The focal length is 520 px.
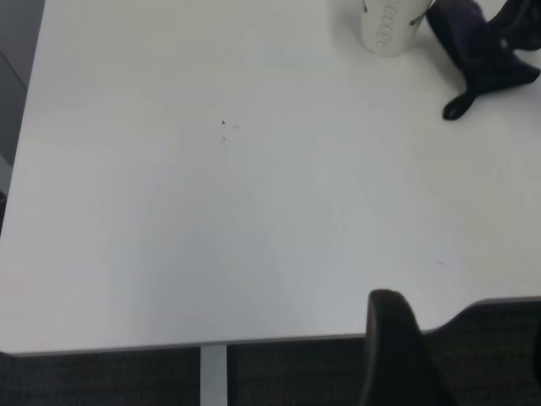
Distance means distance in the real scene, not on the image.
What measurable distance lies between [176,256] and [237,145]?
0.14 m

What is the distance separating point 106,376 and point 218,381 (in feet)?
0.90

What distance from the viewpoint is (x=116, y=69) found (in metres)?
0.60

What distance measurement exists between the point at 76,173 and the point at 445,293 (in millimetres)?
382

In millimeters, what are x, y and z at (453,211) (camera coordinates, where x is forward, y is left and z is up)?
(511, -174, -3)

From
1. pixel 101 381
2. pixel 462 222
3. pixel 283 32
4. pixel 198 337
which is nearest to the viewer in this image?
pixel 198 337

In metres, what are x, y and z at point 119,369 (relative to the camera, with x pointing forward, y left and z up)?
(1.256, 0.377, -0.385)

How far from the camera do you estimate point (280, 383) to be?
4.040 feet

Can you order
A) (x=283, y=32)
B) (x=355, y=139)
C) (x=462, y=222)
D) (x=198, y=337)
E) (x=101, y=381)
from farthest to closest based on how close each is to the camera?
(x=101, y=381) → (x=283, y=32) → (x=355, y=139) → (x=462, y=222) → (x=198, y=337)

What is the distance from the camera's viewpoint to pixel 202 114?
56.6cm

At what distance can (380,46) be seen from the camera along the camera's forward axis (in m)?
0.58

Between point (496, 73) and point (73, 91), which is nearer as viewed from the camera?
point (496, 73)

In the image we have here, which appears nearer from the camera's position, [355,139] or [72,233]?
[72,233]

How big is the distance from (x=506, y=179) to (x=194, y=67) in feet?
1.18

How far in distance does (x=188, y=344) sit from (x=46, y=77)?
351 mm

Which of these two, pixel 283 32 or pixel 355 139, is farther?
pixel 283 32

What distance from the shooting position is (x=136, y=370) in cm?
125.3

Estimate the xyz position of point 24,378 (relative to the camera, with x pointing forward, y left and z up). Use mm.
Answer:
(1250, 603, -405)

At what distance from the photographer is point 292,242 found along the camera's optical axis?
499mm

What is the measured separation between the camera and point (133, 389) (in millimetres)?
1234

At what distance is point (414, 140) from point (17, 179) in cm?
41.3

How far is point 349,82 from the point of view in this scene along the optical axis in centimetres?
58.2

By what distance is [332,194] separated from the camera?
521mm
